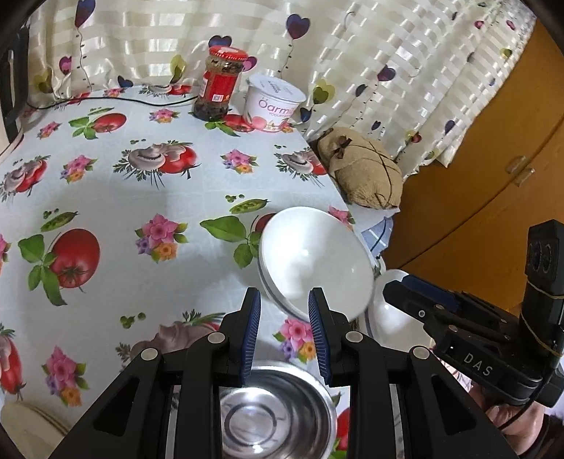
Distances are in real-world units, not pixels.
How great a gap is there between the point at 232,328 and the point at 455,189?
93.4 centimetres

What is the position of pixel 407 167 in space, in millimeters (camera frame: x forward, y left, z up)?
(746, -481, 244)

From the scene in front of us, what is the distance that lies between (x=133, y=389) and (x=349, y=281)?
7.31 inches

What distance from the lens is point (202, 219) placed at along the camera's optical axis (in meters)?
0.241

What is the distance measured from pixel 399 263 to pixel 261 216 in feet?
2.929

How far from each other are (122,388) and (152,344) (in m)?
0.133

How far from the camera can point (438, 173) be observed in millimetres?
726

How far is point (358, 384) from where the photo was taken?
0.172 feet

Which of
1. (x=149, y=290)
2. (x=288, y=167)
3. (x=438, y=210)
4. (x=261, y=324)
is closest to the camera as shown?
(x=149, y=290)

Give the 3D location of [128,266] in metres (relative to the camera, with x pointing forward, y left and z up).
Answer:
(0.177, 0.148, -0.034)

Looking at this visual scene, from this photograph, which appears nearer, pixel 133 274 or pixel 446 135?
pixel 133 274

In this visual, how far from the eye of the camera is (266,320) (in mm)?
208

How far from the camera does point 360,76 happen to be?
447 mm

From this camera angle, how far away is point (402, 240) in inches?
36.07

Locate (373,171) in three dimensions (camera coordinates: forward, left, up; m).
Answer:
(0.560, -0.248, 0.159)

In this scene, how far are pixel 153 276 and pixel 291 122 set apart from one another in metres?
0.468

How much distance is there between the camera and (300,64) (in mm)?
394

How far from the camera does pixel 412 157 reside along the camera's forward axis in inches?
28.13

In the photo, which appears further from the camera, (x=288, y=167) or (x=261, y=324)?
(x=288, y=167)

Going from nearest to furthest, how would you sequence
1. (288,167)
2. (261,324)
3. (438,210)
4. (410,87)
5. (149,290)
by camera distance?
(149,290)
(261,324)
(288,167)
(410,87)
(438,210)

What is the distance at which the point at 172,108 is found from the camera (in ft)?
1.119

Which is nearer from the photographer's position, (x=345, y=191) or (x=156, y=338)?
(x=156, y=338)
